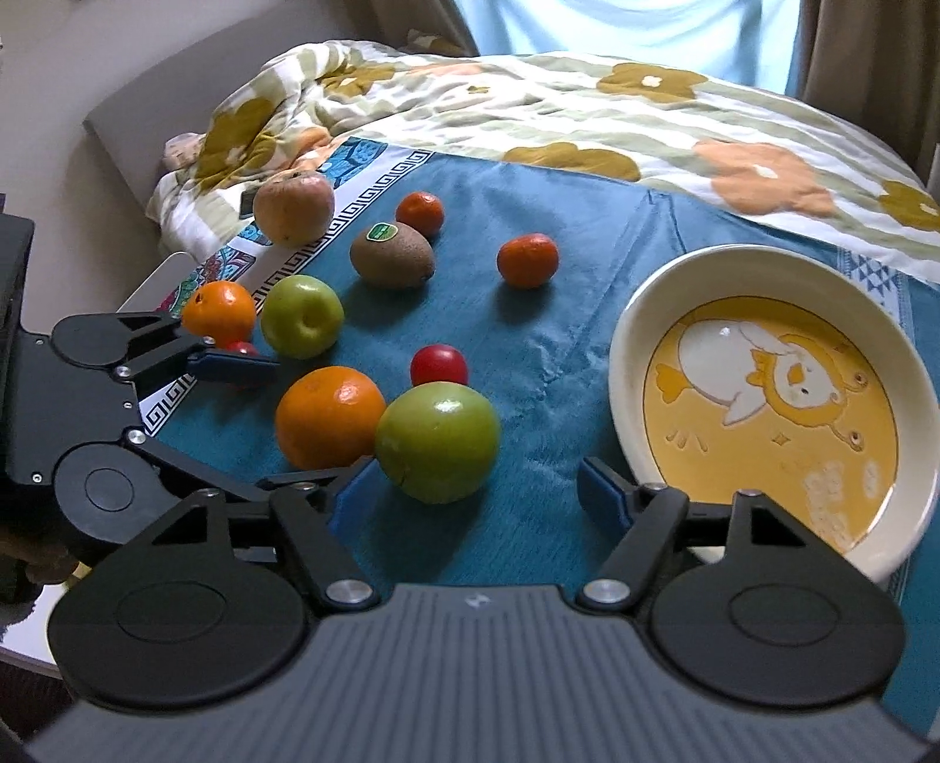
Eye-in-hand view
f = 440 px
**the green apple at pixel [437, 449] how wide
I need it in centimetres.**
Roughly 5.3 centimetres

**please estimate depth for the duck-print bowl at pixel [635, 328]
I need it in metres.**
Roughly 0.206 metres

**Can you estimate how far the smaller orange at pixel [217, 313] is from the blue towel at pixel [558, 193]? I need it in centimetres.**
Roughly 27.7 centimetres

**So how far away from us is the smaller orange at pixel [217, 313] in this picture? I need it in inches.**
Roughly 10.3 inches

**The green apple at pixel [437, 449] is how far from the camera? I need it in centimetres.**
Roughly 17.5 centimetres

